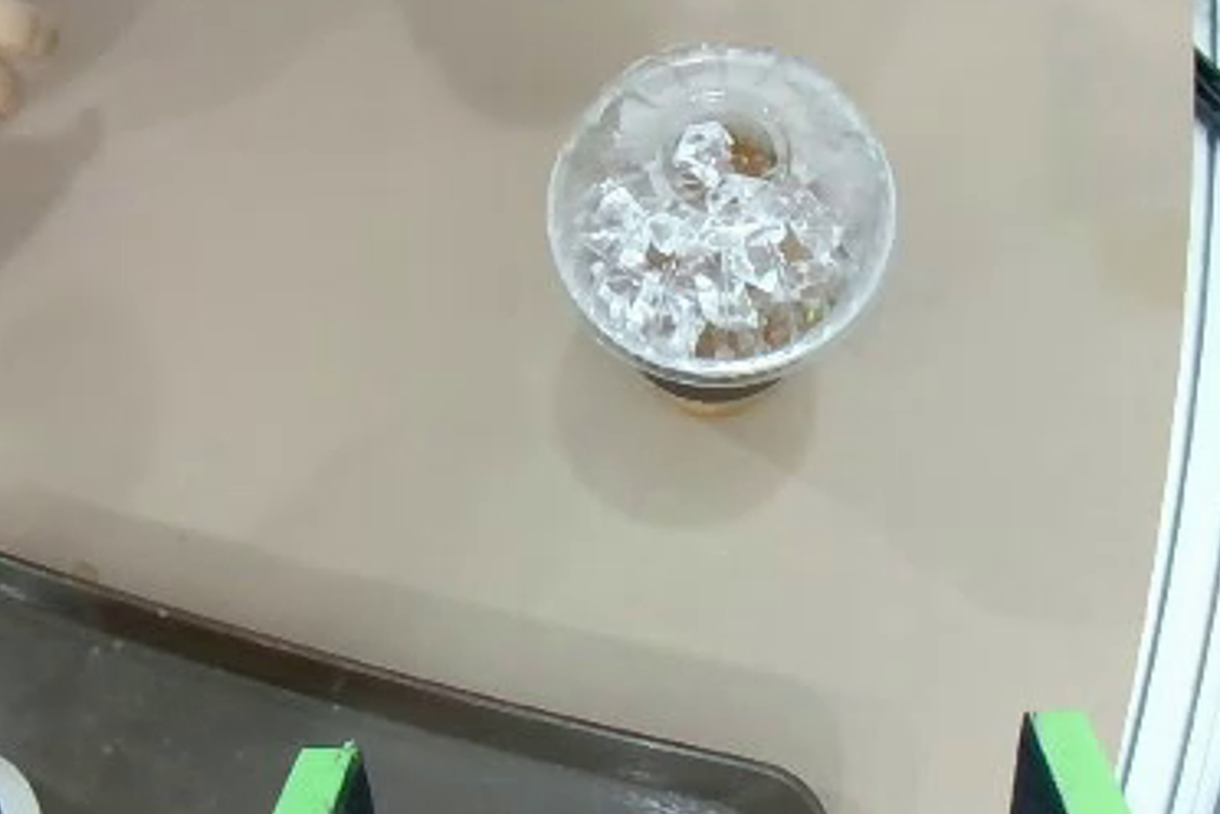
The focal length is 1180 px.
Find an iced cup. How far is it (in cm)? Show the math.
Location: (723, 224)
Edge pixels: (599, 337), (842, 93)
Apparent span = √((842 − 599)² + (337 − 93)²) = 344 px
Actual span ≈ 9.5 cm
Depth = focal length × actual span / apparent span = 1180 × 9.5 / 344 = 32.6 cm
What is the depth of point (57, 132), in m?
0.503
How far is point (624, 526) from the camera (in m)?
0.439
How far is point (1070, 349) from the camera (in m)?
0.434
